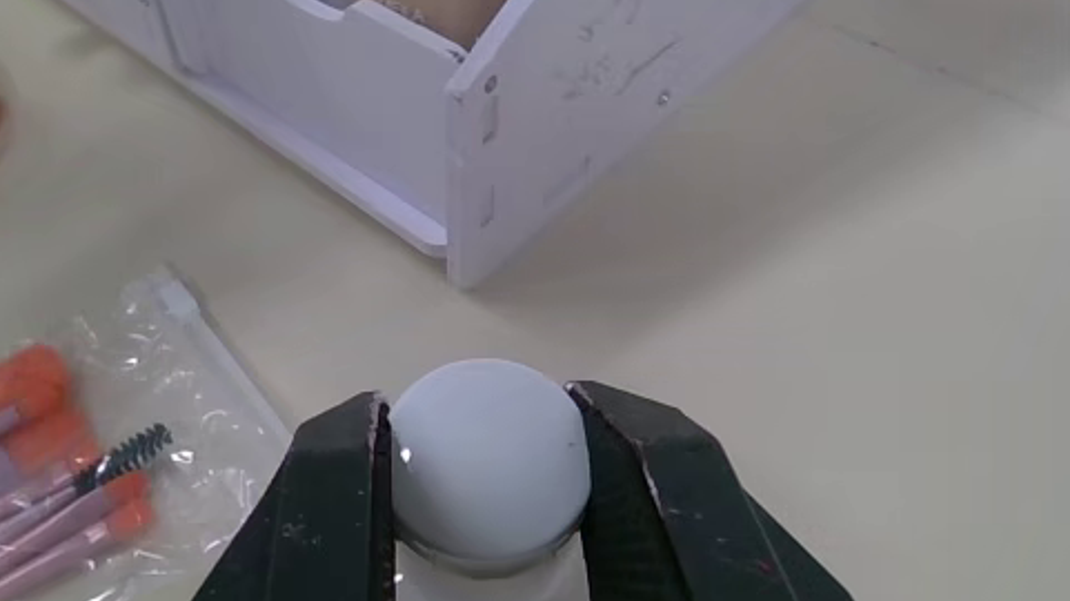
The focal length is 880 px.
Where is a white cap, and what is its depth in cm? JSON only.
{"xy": [492, 450], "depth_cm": 8.5}
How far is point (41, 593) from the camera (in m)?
0.19
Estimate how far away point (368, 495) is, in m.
0.07
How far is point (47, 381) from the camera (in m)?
0.22
